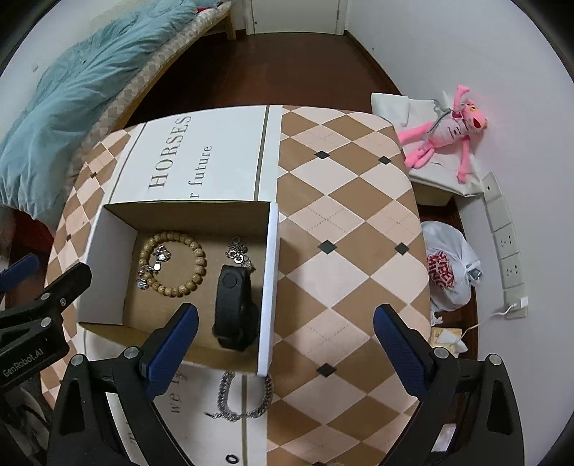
Estimate how far the plastic bag at (448,272) lies from the pink plush toy at (448,132) in the physical scene. Measure in inches.
=> 17.3in
Farther one, the open cardboard box at (269,286) or the white printed sheet at (201,157)?
=> the white printed sheet
Please report the distance between the lens and the spot at pixel (289,238). Measure in inches.
=> 8.7in
How far away from the viewer does the spot at pixel (155,187) sit? Measure in inches.
=> 9.8in
For this image, is the camera closer to the plastic bag at (448,272) or not, when compared with the spot at pixel (144,264)? (yes/no)
=> no
I want the one farther from the camera, the black wristband at (231,305) or the pink plush toy at (448,132).
=> the pink plush toy
